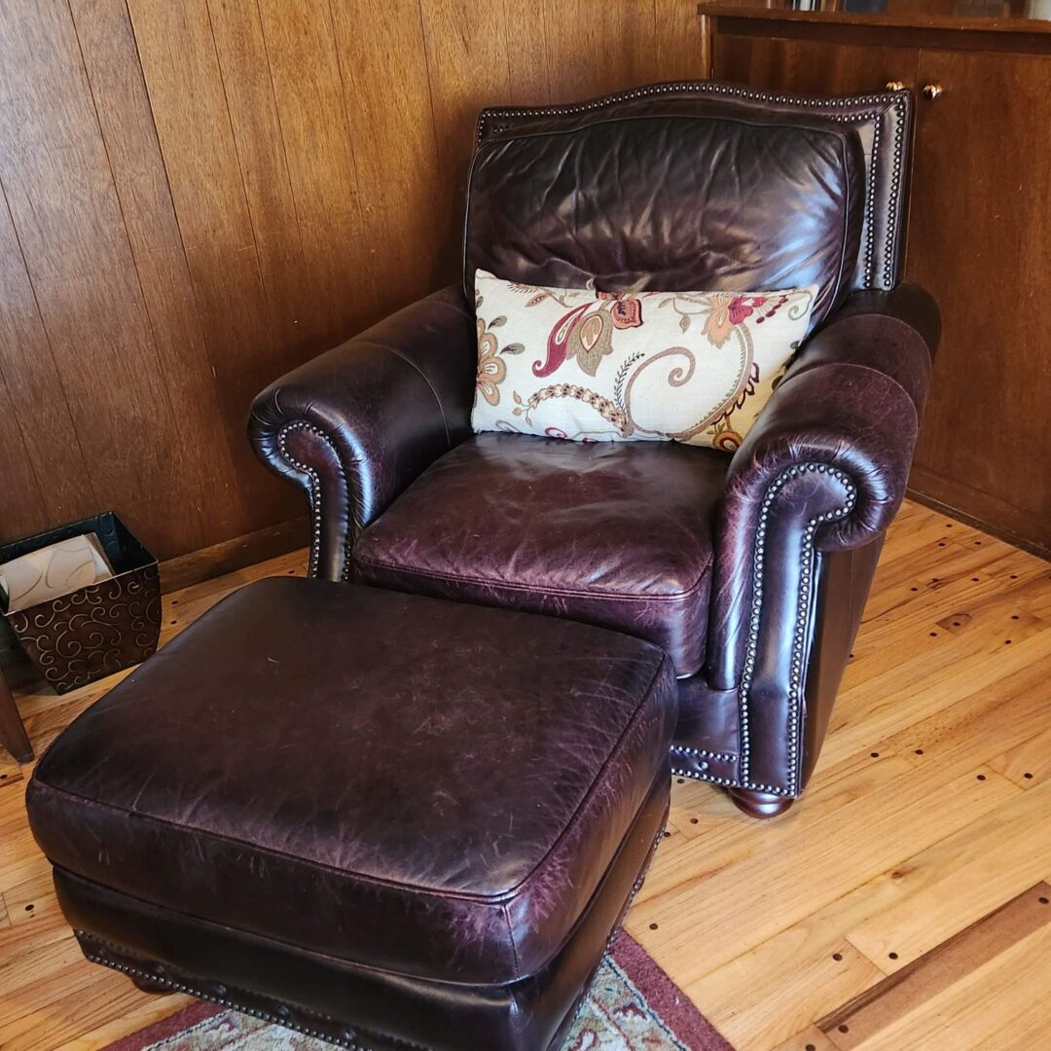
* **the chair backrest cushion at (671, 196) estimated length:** 0.70 m.
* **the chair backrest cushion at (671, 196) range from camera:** 2.80 m.
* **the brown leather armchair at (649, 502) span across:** 0.84 m.
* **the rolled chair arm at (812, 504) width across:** 0.23 m.
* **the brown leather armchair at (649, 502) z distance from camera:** 2.53 m.
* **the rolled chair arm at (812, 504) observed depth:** 2.34 m.
